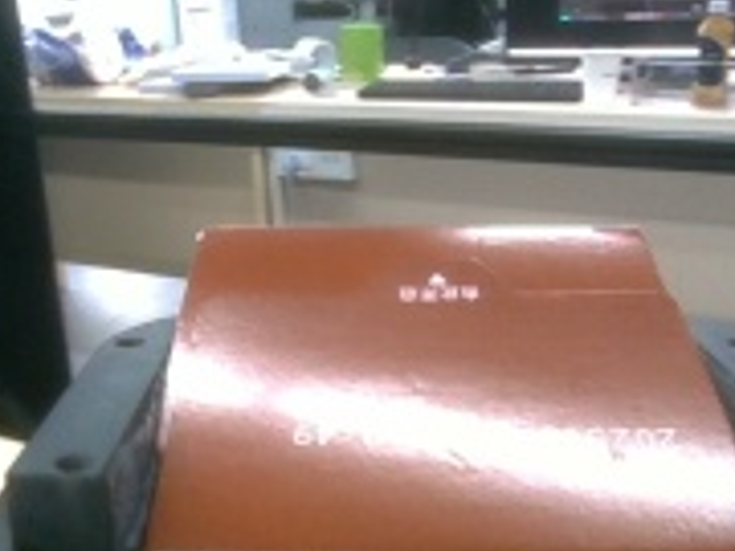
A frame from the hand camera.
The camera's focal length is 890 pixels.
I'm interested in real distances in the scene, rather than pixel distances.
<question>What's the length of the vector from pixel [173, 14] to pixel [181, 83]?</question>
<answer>Around 91.7 centimetres, point to point.</answer>
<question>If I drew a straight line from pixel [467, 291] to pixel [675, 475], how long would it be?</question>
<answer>Somewhere around 3.0 centimetres.</answer>
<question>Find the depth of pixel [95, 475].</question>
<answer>6.6 centimetres, roughly.</answer>
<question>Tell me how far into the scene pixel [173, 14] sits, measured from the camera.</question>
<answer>That's 267.0 centimetres.</answer>
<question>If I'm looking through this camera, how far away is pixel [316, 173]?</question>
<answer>The depth is 175.9 centimetres.</answer>
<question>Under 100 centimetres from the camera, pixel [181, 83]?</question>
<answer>no</answer>
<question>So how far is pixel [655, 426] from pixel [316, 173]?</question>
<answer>Straight line: 169.6 centimetres.</answer>
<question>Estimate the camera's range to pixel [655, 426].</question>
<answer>Depth: 8.2 centimetres.</answer>
